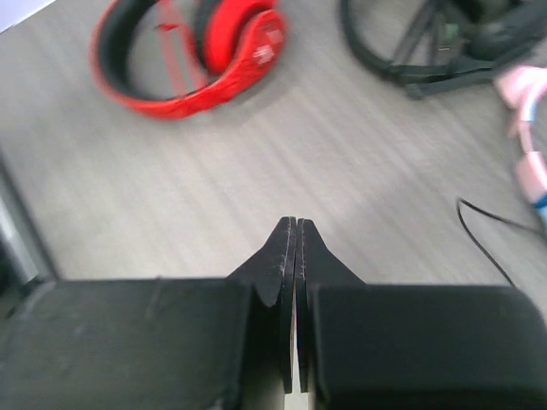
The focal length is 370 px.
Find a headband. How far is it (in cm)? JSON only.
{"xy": [523, 86], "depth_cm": 32.8}
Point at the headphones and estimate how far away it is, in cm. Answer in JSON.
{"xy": [236, 39], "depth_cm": 31.1}
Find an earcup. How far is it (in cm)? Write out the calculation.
Pixel: (230, 4)
Edge pixels: (199, 5), (240, 33)
Span in the image = √((240 - 199)² + (33 - 5)²) = 50 px
Real span ≈ 4.0 cm
Distance from the camera = focal length · real span / span in the image = 370 · 4.0 / 50 = 29.6 cm
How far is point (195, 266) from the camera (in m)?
0.331
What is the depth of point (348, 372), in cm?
3.0
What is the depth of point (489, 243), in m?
0.316
